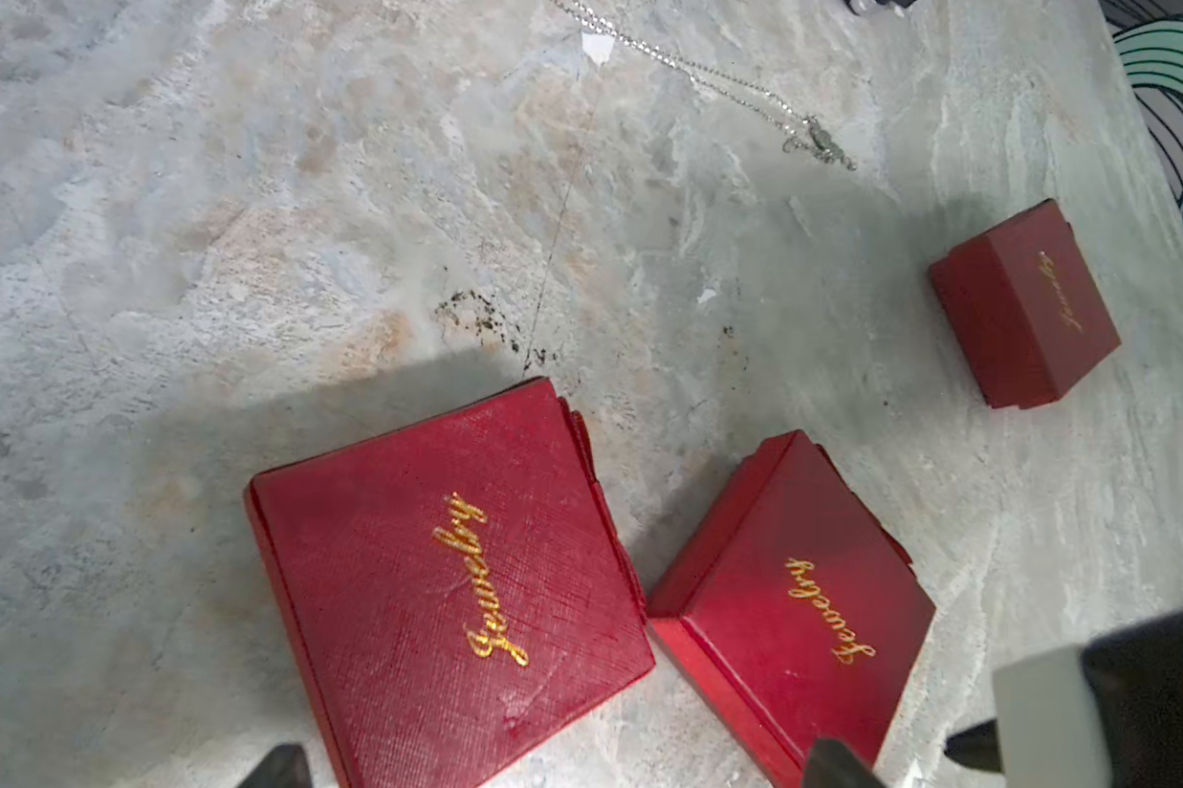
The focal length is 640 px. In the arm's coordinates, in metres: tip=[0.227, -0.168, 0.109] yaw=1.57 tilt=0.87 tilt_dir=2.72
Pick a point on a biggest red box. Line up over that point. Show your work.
Biggest red box: at (446, 607)
Spot straight below the gripper: (431, 704)
Error right in the image ≈ 0.002 m
Error up in the image ≈ 0.021 m
Image right, in the arm's axes = (cos(yaw), sin(yaw)) = (cos(1.57), sin(1.57)) = (0.001, 1.000)
Image up, in the arm's axes = (-sin(yaw), cos(yaw)) = (-1.000, 0.001)
Move = error right × image right + error up × image up = 0.002 × (0.001, 1.000) + 0.021 × (-1.000, 0.001) = (-0.021, 0.002) m
New position = tip + move = (0.227, -0.168) + (-0.021, 0.002) = (0.206, -0.166) m
Distance to move = √((-0.021)² + 0.002²) = 0.021 m
Lined up before the move (within 0.02 m)? 0.021 ≥ 0.02, so no
